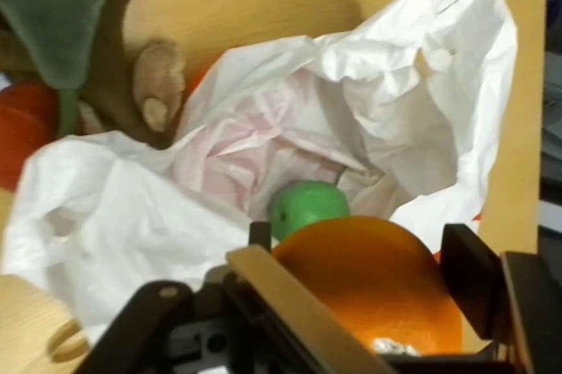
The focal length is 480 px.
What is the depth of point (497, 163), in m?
0.708
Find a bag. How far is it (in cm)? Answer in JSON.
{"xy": [360, 109], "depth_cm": 45.5}
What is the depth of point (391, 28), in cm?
35.9
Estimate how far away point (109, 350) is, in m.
0.091
